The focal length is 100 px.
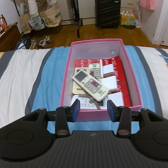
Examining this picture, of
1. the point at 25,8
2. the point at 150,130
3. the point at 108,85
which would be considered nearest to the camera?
the point at 150,130

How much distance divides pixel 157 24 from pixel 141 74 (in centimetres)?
113.6

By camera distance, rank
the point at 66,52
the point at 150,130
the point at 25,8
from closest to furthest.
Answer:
1. the point at 150,130
2. the point at 66,52
3. the point at 25,8

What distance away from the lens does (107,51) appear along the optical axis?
1.431ft

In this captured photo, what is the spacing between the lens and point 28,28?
1294mm

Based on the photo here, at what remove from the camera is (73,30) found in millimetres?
1504

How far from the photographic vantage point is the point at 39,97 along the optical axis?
39.9 centimetres

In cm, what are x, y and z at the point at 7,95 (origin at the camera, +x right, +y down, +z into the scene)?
(-38.1, 6.2, 41.9)

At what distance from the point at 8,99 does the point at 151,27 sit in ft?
5.661

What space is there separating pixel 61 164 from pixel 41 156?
1.2 cm

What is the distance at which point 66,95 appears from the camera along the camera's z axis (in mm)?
317

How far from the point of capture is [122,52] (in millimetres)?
384

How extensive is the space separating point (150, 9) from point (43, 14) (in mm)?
1453

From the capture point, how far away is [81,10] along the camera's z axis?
136.0 centimetres

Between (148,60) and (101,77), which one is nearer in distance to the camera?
(101,77)

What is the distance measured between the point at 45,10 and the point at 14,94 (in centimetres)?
132.3

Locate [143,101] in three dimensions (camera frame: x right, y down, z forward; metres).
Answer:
(0.212, 0.066, 0.331)

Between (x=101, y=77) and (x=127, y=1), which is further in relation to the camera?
(x=127, y=1)

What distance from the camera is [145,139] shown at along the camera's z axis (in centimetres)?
4.8

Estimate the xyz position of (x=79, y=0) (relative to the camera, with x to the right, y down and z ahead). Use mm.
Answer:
(-100, -1241, 1202)

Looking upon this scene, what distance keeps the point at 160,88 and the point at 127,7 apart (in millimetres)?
1634

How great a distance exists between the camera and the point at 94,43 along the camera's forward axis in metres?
0.408

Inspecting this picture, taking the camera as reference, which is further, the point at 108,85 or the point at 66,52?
the point at 66,52
